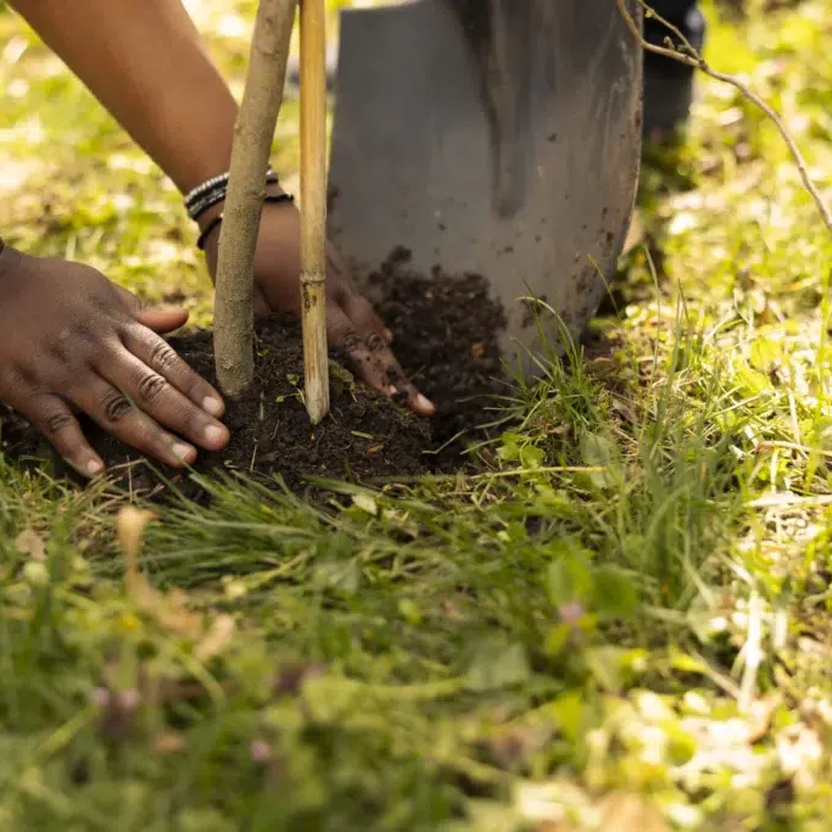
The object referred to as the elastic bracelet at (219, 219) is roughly 7cm long.
